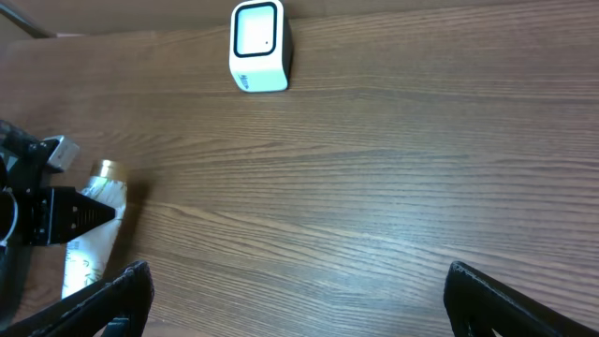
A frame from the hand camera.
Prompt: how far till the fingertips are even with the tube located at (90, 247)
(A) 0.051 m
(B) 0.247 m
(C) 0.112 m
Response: (B) 0.247 m

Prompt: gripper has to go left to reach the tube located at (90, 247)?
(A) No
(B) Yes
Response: (B) Yes

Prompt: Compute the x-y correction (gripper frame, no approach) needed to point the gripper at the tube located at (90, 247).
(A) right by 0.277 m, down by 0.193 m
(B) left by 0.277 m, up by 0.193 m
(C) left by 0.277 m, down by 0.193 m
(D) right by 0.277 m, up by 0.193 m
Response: (C) left by 0.277 m, down by 0.193 m

